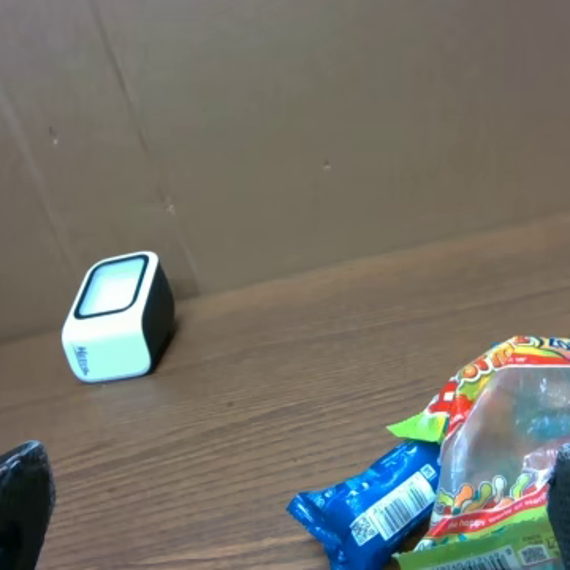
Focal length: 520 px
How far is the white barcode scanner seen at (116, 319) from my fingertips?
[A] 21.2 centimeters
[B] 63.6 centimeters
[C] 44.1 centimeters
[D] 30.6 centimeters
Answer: [C] 44.1 centimeters
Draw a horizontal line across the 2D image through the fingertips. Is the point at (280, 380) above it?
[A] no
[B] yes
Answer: [B] yes
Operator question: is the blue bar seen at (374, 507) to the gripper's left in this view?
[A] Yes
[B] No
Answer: [B] No
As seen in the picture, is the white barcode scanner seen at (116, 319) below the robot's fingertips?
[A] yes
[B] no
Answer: [B] no
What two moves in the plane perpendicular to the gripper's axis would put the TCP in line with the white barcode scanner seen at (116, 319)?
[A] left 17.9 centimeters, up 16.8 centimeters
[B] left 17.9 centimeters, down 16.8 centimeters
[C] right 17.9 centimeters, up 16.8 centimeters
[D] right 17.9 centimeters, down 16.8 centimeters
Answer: [B] left 17.9 centimeters, down 16.8 centimeters
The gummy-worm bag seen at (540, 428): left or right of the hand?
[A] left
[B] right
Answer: [B] right
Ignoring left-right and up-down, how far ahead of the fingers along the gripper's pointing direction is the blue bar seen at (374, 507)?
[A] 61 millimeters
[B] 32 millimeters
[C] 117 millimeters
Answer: [C] 117 millimeters
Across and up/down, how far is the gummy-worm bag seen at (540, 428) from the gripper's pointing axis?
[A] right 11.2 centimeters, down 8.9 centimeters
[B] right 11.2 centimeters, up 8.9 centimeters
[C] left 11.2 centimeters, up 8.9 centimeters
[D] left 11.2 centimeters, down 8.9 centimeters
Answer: [A] right 11.2 centimeters, down 8.9 centimeters
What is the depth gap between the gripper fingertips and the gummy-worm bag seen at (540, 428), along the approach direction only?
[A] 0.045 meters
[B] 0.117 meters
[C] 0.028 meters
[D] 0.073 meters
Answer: [B] 0.117 meters
